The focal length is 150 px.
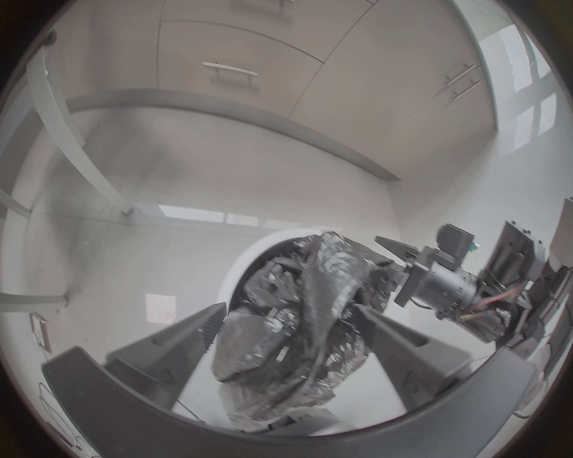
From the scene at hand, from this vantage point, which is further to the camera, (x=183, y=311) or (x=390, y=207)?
(x=390, y=207)

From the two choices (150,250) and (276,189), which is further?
(276,189)

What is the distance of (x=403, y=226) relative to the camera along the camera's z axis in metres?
0.787

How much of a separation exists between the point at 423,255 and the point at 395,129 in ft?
2.043

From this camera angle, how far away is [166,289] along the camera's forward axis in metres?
0.291

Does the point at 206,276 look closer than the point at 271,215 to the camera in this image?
Yes

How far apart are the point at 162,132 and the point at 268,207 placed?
44.8 cm

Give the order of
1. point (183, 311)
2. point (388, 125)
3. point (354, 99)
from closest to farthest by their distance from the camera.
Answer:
1. point (183, 311)
2. point (354, 99)
3. point (388, 125)

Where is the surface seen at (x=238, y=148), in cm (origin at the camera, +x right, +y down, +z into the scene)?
(-16.7, -28.2, 48.5)

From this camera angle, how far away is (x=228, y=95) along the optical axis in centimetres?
37.2

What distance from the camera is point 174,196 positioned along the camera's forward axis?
1.168ft

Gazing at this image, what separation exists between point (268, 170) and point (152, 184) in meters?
0.366

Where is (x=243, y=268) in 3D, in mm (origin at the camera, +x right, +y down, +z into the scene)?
(-45, 41, 156)

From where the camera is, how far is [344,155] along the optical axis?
2.393 feet

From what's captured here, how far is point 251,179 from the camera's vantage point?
1.556ft

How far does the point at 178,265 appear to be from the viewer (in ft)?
1.051

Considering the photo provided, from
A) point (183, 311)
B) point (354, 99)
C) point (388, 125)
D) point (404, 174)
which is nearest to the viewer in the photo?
point (183, 311)

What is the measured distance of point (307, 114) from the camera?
458 mm

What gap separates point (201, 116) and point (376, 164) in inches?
35.17

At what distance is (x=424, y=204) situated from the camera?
0.670 metres

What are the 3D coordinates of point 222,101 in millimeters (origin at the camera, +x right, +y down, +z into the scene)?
(-230, -457, 429)

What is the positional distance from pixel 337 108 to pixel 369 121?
0.142 metres

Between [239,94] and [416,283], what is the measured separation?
0.601 m
